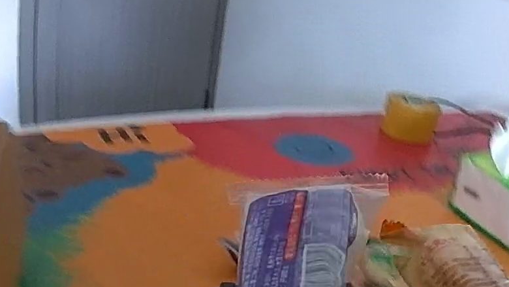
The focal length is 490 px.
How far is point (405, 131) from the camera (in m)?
0.65
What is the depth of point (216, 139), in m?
0.56
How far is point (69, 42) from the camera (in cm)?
173.3
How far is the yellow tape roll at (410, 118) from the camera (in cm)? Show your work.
Real size ≈ 7.4 cm
Edges: (384, 113), (436, 125)
Apparent size = √((436 − 384)² + (125 − 113)²) = 53 px
Depth = focal length × real size ÷ apparent size = 490 × 7.4 ÷ 53 = 68.4 cm
